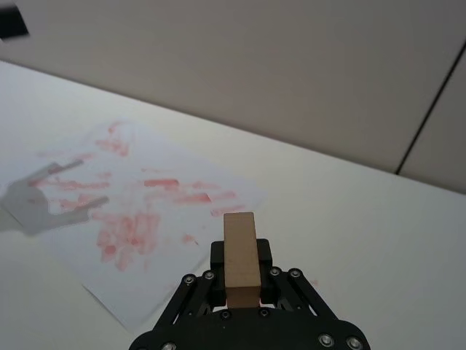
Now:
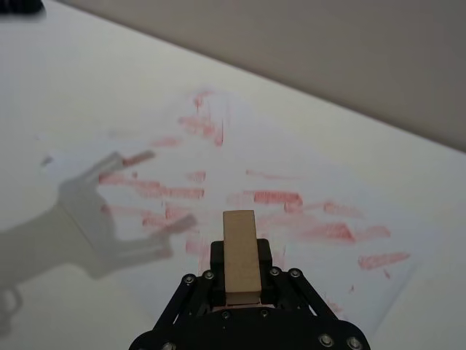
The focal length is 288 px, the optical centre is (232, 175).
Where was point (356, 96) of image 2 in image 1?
[228, 117]
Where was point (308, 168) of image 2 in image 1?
[186, 164]
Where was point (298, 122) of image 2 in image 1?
[184, 137]
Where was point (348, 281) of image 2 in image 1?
[202, 224]
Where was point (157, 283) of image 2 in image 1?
[68, 238]
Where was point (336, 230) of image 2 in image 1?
[199, 197]
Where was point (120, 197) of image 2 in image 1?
[46, 192]
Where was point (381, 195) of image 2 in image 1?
[234, 175]
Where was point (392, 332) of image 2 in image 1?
hidden
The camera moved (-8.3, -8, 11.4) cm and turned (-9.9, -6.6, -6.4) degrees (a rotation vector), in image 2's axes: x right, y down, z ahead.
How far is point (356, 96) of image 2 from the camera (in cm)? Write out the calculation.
Match in image 1: (228, 117)
Lens distortion: small
Without the rotation = (228, 117) rotated by (9.9, 6.6, 6.4) degrees = (272, 64)
Disparity in x = 272 - 356 = -84 px
Pixels from centre = 272 - 232 = 40 px
Depth = (focal length * move right - pixels from centre * move ahead) / disparity = (288 * (-8.3) - 40 * 11.4) / (-84) = (-2390.4 - 456) / (-84) = -2846.4 / (-84) = 33.9 cm
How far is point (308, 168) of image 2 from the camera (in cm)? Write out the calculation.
Match in image 1: (186, 164)
Lens distortion: small
Without the rotation = (186, 164) rotated by (9.9, 6.6, 6.4) degrees = (223, 110)
Disparity in x = 223 - 308 = -85 px
Pixels from centre = 223 - 232 = -9 px
Depth = (focal length * move right - pixels from centre * move ahead) / disparity = (288 * (-8.3) - (-9) * 11.4) / (-85) = (-2390.4 - (-102.6)) / (-85) = -2287.8 / (-85) = 26.9 cm
